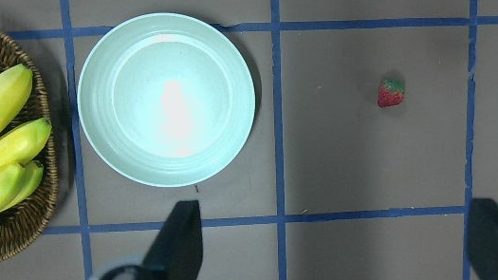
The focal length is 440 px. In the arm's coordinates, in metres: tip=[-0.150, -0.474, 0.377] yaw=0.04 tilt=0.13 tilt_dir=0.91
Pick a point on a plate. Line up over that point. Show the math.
Plate: at (166, 87)
Spot straight below the gripper: (291, 100)
Gap right in the picture ≈ -0.145 m
Gap up in the picture ≈ 0.019 m
Picture right, in the arm's axes = (cos(yaw), sin(yaw)) = (cos(0.04), sin(0.04)) = (0.999, 0.040)
Picture up, in the arm's axes = (-sin(yaw), cos(yaw)) = (-0.040, 0.999)
Move = gap right × picture right + gap up × picture up = -0.145 × (0.999, 0.040) + 0.019 × (-0.040, 0.999) = (-0.146, 0.013) m
Goal = tip + move = (-0.150, -0.474) + (-0.146, 0.013) = (-0.296, -0.461) m
Length of the move = √((-0.146)² + 0.013²) = 0.147 m
Already lined up (within 0.02 m)? 0.147 ≥ 0.02, so no
